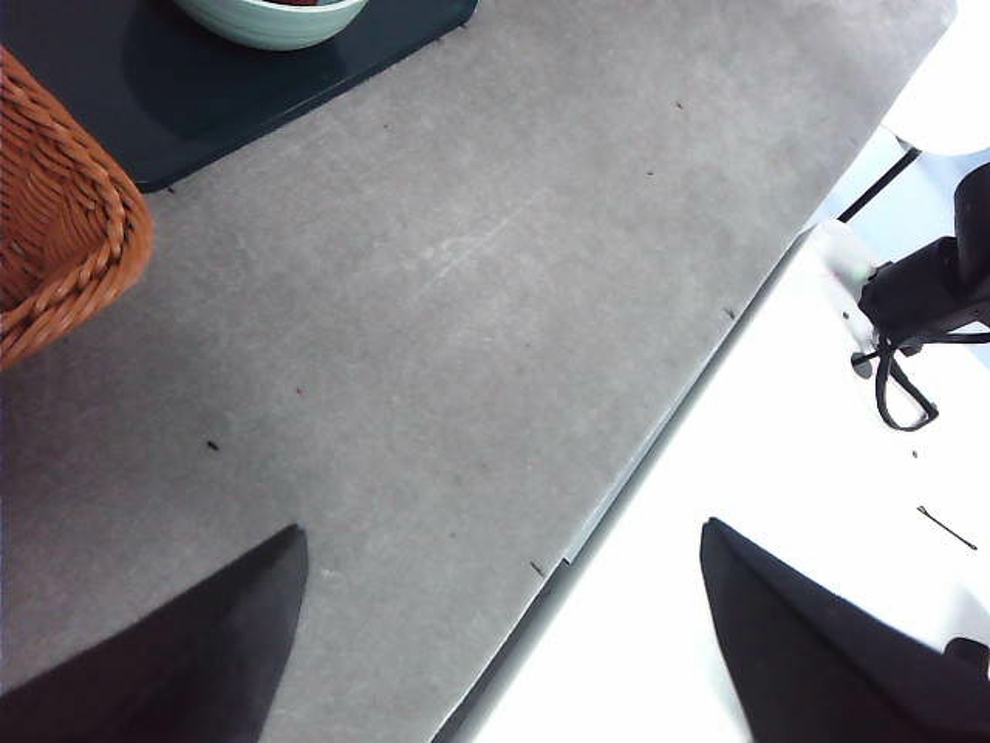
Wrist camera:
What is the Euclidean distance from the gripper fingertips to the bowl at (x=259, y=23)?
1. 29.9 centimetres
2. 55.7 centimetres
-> 1. 29.9 centimetres
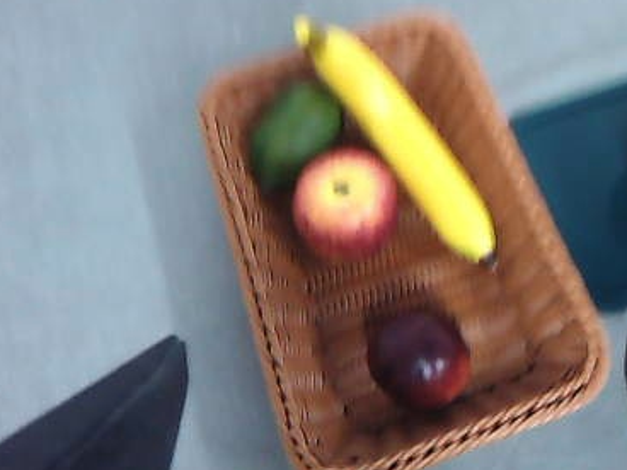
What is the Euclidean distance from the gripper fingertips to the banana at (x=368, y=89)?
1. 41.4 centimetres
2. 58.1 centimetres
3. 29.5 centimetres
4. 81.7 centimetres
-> 1. 41.4 centimetres
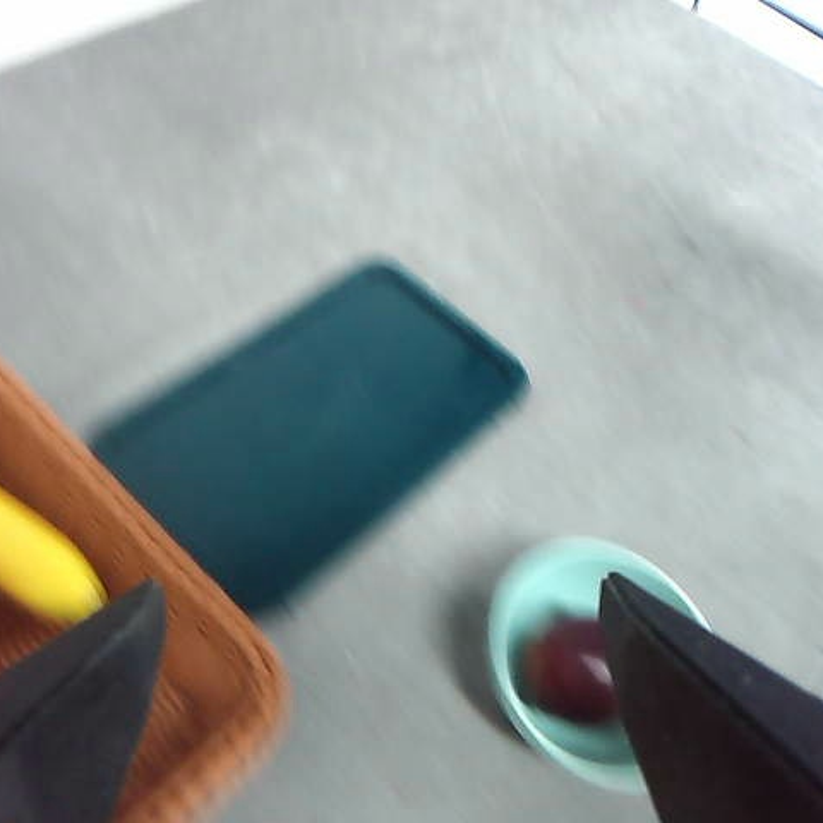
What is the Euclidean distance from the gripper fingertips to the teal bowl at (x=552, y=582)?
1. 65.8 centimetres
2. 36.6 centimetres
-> 2. 36.6 centimetres
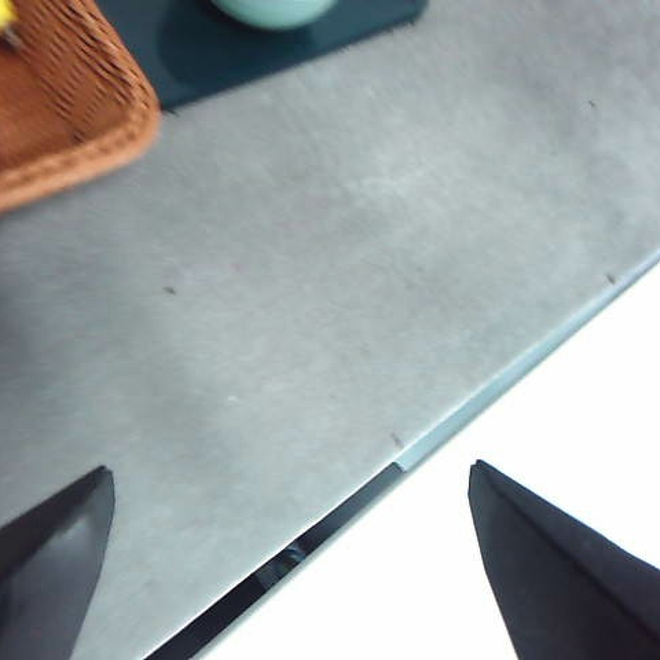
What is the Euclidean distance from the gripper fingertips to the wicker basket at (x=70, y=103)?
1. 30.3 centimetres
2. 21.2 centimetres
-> 1. 30.3 centimetres
